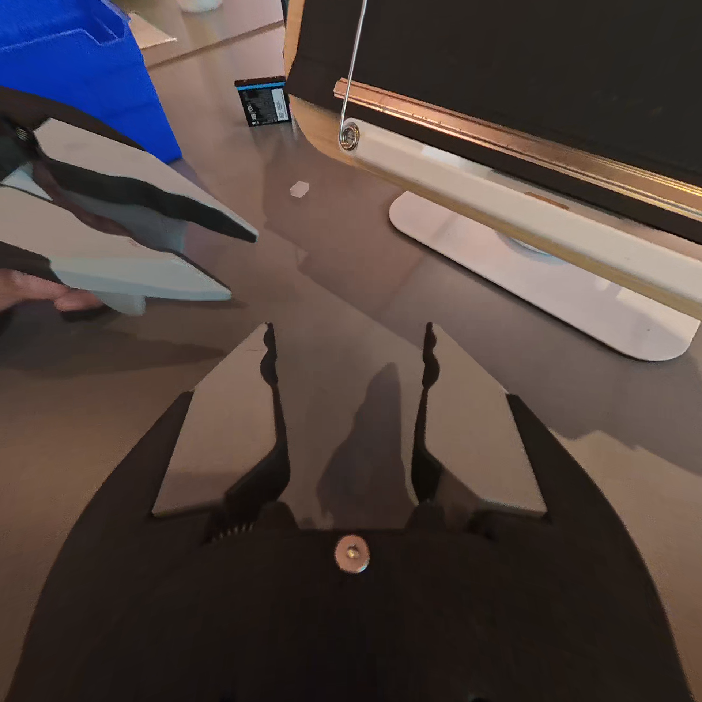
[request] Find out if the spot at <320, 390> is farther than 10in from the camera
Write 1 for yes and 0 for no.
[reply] 0
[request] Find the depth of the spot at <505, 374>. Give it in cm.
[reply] 18.1cm
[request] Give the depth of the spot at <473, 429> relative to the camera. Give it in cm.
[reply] 7.8cm
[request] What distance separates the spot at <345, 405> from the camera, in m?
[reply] 0.177m
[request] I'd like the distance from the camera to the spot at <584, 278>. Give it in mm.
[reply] 209mm
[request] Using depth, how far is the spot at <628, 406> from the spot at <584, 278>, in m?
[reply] 0.093m
